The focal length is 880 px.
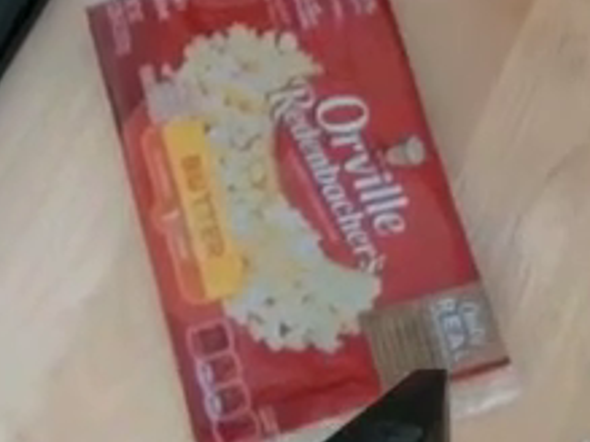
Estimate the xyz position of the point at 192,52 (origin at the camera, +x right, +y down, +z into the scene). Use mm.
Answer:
(-32, -57, 315)

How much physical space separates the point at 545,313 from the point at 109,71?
0.170 metres

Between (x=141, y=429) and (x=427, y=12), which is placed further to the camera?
(x=427, y=12)

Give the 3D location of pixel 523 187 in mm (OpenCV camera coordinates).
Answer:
(83, -13, 310)

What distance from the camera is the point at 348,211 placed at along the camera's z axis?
11.75 inches

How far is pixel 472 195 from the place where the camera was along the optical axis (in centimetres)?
31.1

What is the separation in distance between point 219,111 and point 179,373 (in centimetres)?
8.8

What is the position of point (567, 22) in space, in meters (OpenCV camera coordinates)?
(0.104, -0.077, 0.326)

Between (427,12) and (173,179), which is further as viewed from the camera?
(427,12)

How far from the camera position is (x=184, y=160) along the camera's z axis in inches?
12.07

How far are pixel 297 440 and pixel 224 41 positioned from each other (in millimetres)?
137

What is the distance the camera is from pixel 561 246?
304mm

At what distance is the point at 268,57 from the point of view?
1.029ft

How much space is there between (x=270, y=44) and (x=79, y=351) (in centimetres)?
12.1

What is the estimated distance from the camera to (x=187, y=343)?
29.4 cm

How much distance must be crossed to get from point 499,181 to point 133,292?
132mm

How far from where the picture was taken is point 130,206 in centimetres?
31.9

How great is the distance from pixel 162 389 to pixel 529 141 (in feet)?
0.506

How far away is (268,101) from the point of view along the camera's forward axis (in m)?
0.309

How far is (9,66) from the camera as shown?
0.335 meters
